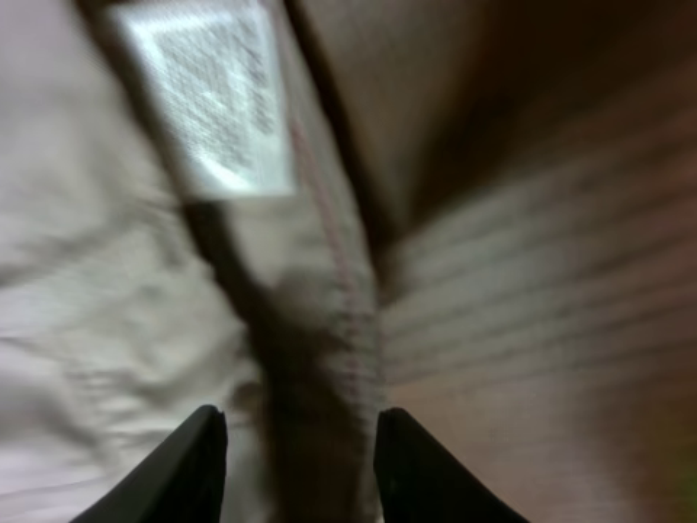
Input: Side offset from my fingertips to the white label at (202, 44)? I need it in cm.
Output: Should be 2.0 cm left.
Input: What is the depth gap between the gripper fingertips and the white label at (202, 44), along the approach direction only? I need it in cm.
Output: About 3.6 cm.
